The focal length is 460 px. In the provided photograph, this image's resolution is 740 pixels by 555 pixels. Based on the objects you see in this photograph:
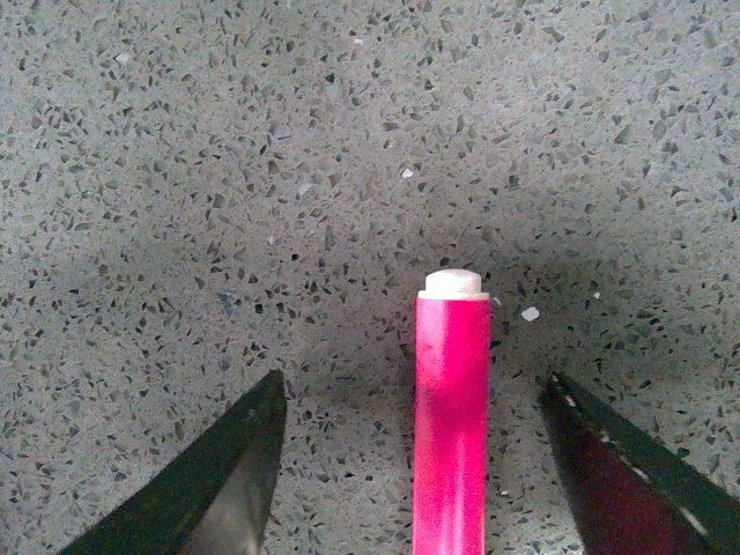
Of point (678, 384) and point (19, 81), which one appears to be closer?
point (678, 384)

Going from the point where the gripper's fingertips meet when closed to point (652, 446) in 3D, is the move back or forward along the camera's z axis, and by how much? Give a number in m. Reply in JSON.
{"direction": "back", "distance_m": 0.027}

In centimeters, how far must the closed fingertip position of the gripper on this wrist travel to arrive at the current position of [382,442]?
1.6

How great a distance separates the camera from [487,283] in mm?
104

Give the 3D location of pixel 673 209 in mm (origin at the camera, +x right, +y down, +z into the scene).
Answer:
(65, -16, 98)

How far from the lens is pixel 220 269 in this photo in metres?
0.11

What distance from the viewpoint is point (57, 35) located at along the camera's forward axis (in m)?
0.12

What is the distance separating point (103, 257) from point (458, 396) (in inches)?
3.66

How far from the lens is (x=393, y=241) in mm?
106

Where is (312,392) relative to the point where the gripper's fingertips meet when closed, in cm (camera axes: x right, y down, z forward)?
(-2.1, 0.3, 0.8)

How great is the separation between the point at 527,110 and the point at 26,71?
12.7 cm

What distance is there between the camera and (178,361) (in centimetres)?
11.3

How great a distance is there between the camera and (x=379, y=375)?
106 mm

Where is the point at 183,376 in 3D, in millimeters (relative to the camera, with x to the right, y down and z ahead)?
(-46, 23, 113)

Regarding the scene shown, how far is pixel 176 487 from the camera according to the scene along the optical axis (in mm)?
65

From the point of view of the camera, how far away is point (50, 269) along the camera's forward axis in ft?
0.39

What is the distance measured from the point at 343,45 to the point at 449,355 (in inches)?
2.94

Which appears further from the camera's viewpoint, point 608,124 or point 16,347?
point 16,347

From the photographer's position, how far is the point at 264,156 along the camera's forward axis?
11.0cm

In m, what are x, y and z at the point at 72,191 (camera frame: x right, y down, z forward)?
(-0.076, -0.023, 0.117)

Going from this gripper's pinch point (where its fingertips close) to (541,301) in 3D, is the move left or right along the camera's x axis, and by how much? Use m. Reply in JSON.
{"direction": "right", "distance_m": 0.030}

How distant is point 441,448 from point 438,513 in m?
0.01

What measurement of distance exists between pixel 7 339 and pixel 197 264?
2.24 inches

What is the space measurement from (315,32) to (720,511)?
0.12 meters
